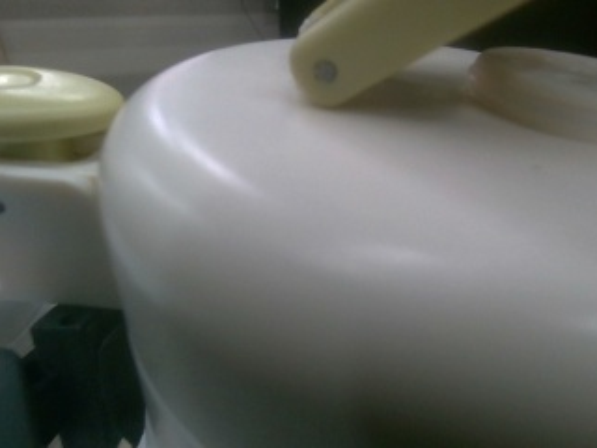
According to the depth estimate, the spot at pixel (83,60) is 1.2 meters from the camera.
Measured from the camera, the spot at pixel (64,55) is 1.2 meters away.
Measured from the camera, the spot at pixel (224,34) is 1.3 meters away.
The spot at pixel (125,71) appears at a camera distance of 1.3 meters.
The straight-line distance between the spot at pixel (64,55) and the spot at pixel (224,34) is 0.5 meters.
